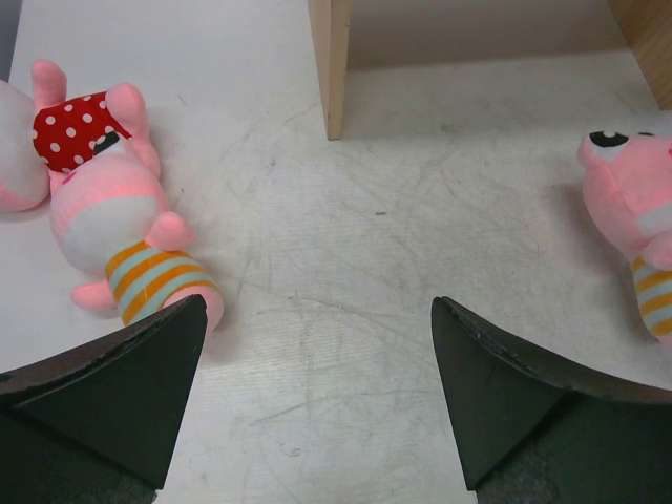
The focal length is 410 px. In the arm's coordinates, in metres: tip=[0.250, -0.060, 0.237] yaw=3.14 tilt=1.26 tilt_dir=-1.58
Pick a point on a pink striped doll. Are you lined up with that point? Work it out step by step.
Pink striped doll: pixel (628, 168)
Going straight down, the gripper lands at: (322, 371)
Gap right in the image: about 0.244 m
Gap up in the image: about 0.151 m
Image right, in the arm's axes = (cos(yaw), sin(yaw)) = (cos(3.14), sin(3.14)) = (-1.000, 0.002)
Image up, in the arm's axes = (-sin(yaw), cos(yaw)) = (-0.002, -1.000)
Move = gap right * image right + gap up * image up = 0.244 * (-1.000, 0.002) + 0.151 * (-0.002, -1.000) = (-0.244, -0.151) m
Target = tip + move = (0.250, -0.060) + (-0.244, -0.151) = (0.006, -0.211) m
Distance to move = sqrt((-0.244)^2 + (-0.151)^2) = 0.287 m
Lined up (within 0.02 m)? 0.287 >= 0.02, so no
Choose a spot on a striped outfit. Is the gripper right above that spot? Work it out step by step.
Striped outfit: pixel (145, 275)
Going straight down, the gripper lands at: (322, 371)
Gap right in the image: about -0.134 m
Gap up in the image: about 0.059 m
Image right, in the arm's axes = (cos(yaw), sin(yaw)) = (cos(3.14), sin(3.14)) = (-1.000, 0.002)
Image up, in the arm's axes = (-sin(yaw), cos(yaw)) = (-0.002, -1.000)
Move = gap right * image right + gap up * image up = -0.134 * (-1.000, 0.002) + 0.059 * (-0.002, -1.000) = (0.134, -0.059) m
Target = tip + move = (0.250, -0.060) + (0.134, -0.059) = (0.384, -0.119) m
Distance to move = sqrt(0.134^2 + (-0.059)^2) = 0.146 m
Lined up (within 0.02 m)? 0.146 >= 0.02, so no
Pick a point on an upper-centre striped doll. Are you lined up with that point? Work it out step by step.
Upper-centre striped doll: pixel (116, 228)
Going straight down, the gripper lands at: (322, 371)
Gap right in the image: about -0.158 m
Gap up in the image: about 0.093 m
Image right, in the arm's axes = (cos(yaw), sin(yaw)) = (cos(3.14), sin(3.14)) = (-1.000, 0.002)
Image up, in the arm's axes = (-sin(yaw), cos(yaw)) = (-0.002, -1.000)
Move = gap right * image right + gap up * image up = -0.158 * (-1.000, 0.002) + 0.093 * (-0.002, -1.000) = (0.158, -0.093) m
Target = tip + move = (0.250, -0.060) + (0.158, -0.093) = (0.408, -0.153) m
Distance to move = sqrt(0.158^2 + (-0.093)^2) = 0.183 m
Lined up (within 0.02 m)? 0.183 >= 0.02, so no
